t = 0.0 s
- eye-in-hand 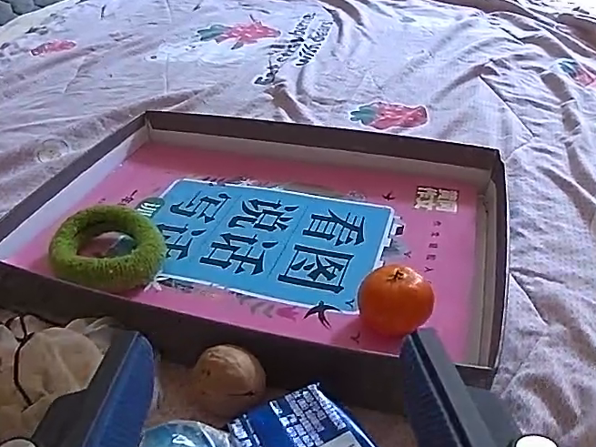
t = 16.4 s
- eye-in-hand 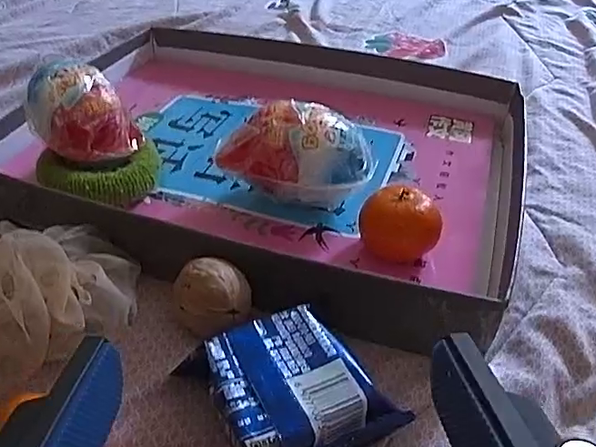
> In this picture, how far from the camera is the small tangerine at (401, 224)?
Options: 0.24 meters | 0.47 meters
0.24 meters
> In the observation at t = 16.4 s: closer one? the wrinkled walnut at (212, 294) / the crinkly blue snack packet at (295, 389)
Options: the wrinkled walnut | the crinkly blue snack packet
the crinkly blue snack packet
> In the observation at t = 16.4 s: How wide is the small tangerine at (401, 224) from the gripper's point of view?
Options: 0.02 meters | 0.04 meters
0.04 meters
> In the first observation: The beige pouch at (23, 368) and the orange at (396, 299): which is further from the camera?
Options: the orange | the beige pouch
the orange
